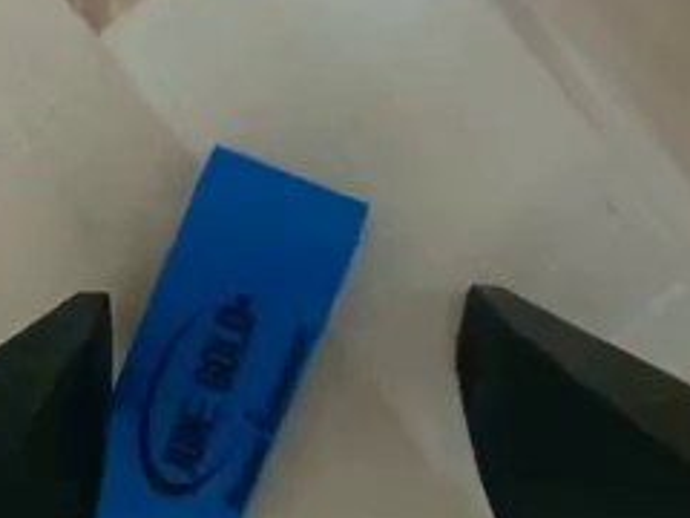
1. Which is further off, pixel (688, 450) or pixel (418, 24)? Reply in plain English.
Pixel (418, 24), by depth.
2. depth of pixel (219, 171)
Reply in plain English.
Somewhere near 4.2 inches.
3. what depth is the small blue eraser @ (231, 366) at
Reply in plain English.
Estimated at 4.2 inches.
